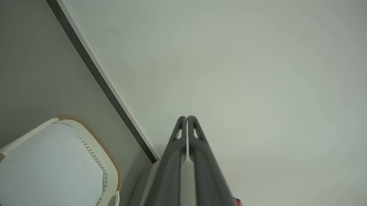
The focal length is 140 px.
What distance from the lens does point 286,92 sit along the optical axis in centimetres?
58.8

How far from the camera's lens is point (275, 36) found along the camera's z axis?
1.577 feet

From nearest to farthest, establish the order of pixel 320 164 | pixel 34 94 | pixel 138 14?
pixel 34 94 < pixel 138 14 < pixel 320 164

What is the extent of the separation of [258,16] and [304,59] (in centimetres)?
24.5

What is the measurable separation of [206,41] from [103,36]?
39.7cm

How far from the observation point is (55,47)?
0.48 m

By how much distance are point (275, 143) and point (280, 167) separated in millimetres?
228

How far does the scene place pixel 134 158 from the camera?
0.77 m

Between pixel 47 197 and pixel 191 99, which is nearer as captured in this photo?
pixel 47 197

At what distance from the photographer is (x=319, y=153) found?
0.75 m

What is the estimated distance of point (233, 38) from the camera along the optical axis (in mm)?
497

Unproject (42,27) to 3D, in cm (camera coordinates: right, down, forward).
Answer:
(-48.7, -28.3, 44.6)

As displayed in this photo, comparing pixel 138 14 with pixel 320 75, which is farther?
pixel 320 75

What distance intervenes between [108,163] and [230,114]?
54.3 cm

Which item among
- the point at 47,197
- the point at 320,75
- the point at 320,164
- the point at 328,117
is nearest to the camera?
the point at 47,197

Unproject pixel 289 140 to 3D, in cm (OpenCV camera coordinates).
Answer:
(55.7, 16.5, 72.1)

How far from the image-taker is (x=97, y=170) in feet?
1.46

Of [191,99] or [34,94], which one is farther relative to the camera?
[191,99]

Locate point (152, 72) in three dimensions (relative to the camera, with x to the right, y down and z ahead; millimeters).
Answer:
(-132, -156, 591)

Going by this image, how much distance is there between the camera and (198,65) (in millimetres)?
559

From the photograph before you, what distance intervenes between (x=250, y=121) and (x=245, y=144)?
163 millimetres

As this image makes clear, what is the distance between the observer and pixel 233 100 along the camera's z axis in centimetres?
62.9

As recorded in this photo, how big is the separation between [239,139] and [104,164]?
24.99 inches
